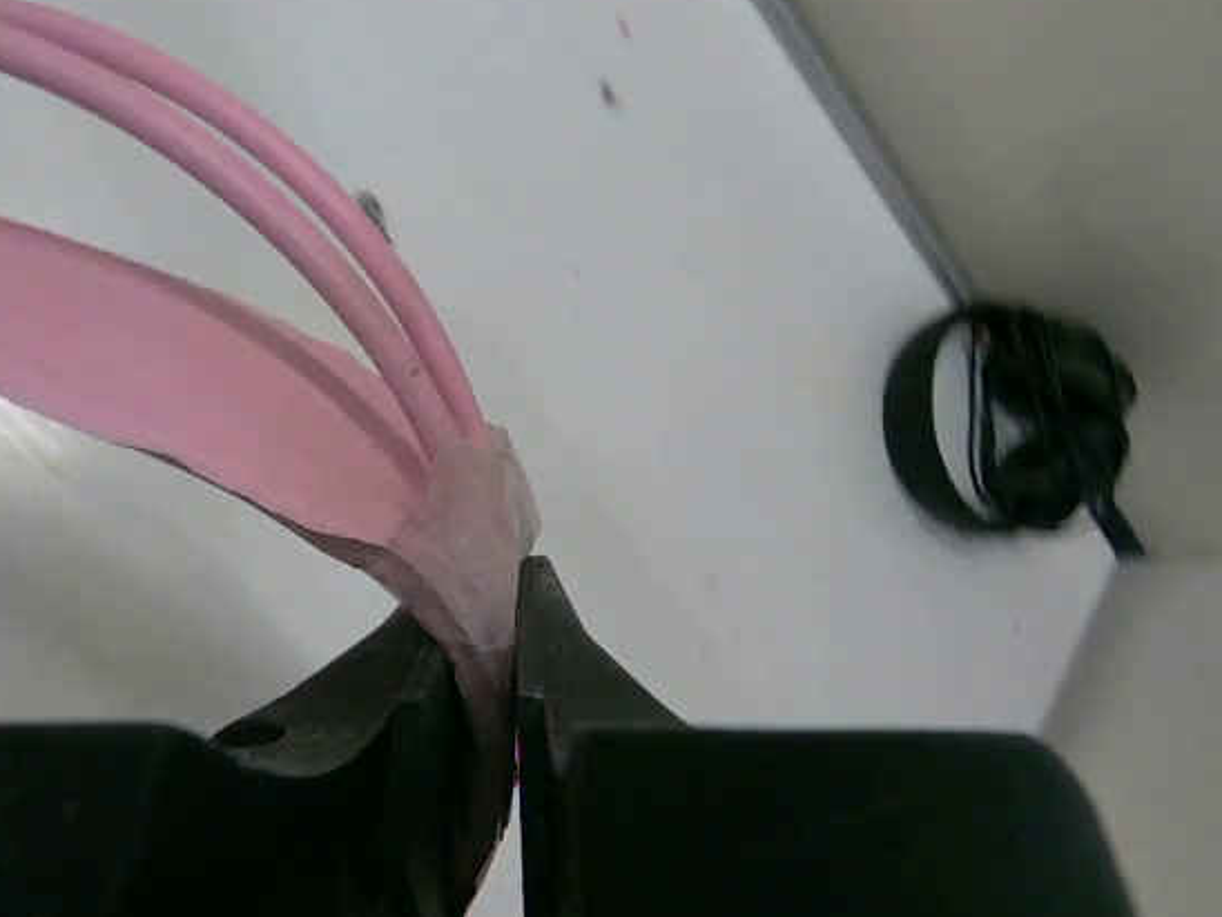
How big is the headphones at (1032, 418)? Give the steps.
Actual span ≈ 16.2 cm
Edge pixels: (884, 418), (1122, 418)
Apparent span = 1122 − 884 = 238 px
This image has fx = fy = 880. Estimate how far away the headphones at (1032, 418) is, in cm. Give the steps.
Distance = focal length × actual span ÷ apparent span = 880 × 16.2 ÷ 238 = 59.9 cm
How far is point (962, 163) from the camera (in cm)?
58.6
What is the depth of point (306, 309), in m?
0.398
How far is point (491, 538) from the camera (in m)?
0.111
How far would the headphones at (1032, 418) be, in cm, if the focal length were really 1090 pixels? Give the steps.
Distance = focal length × actual span ÷ apparent span = 1090 × 16.2 ÷ 238 = 74.2 cm
